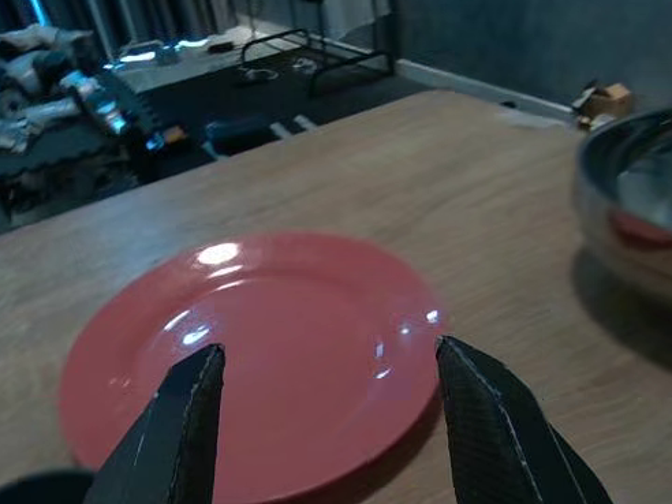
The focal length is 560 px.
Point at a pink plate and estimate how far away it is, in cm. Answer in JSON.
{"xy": [327, 324], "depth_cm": 31.1}
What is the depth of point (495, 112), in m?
0.53
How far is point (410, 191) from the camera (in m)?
0.43
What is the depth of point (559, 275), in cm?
31.5
